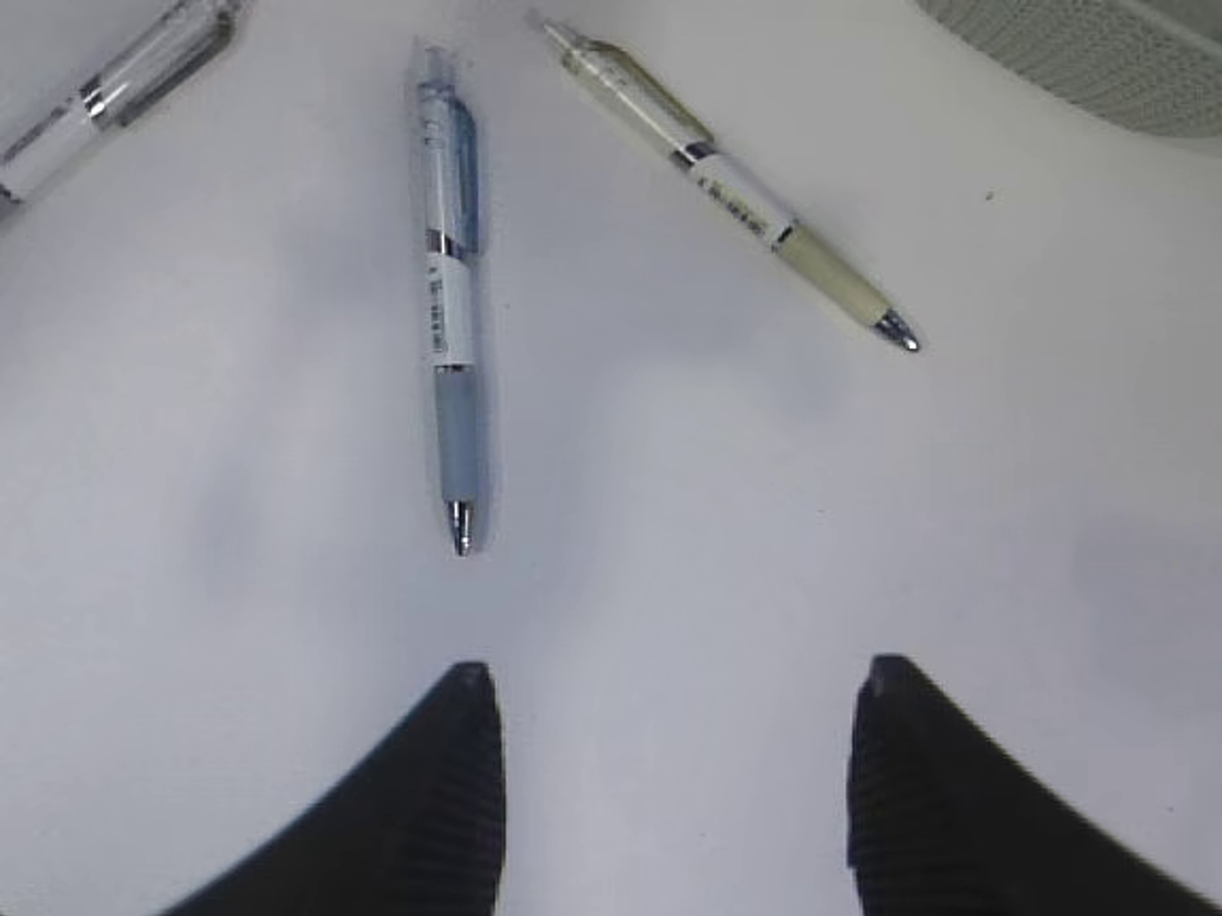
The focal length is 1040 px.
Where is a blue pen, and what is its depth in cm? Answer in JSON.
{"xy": [447, 122], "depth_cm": 30.6}
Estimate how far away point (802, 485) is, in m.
0.323
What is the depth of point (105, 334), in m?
0.302
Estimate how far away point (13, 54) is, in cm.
30.2
